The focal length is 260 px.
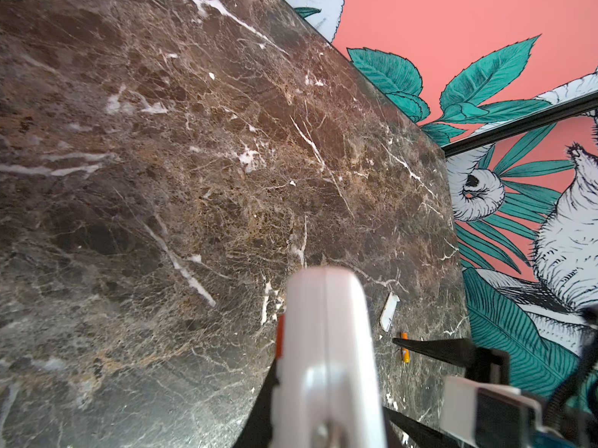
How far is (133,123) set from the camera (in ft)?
0.70

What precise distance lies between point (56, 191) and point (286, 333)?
0.19m

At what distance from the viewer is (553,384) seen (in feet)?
1.99

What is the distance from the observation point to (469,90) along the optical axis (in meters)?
0.59

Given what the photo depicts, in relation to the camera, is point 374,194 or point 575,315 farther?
point 575,315

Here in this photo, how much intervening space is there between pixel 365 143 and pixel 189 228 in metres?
0.34

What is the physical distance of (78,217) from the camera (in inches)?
7.17

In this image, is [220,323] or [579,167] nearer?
[220,323]

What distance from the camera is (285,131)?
1.062 ft

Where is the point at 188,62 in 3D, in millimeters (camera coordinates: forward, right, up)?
(250, -106, 147)

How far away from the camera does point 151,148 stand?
218 millimetres

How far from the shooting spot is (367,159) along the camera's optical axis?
0.45 meters

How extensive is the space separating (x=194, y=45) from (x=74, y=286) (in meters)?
0.22

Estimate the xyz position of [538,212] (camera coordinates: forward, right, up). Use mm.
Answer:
(657, 658, 30)

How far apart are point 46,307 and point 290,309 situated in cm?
17.6

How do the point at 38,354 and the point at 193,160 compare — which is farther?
the point at 193,160

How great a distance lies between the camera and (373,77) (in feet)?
1.79

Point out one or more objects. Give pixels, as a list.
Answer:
- battery [404, 351]
